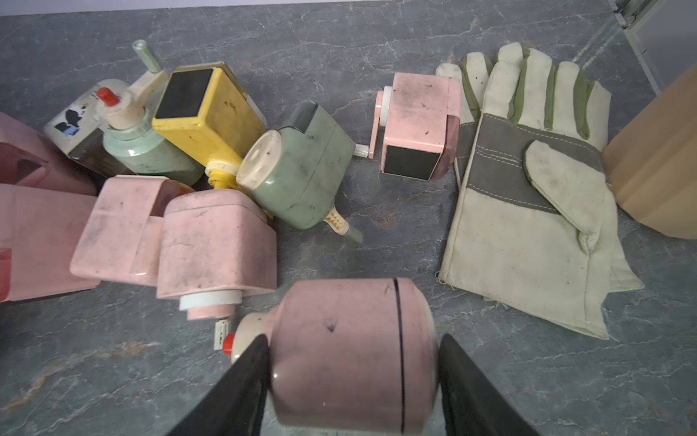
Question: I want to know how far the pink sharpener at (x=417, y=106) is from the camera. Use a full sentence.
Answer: The pink sharpener at (x=417, y=106) is at a depth of 207 mm.

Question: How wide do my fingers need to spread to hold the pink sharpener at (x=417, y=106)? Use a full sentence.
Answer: The pink sharpener at (x=417, y=106) is approximately 80 mm in width.

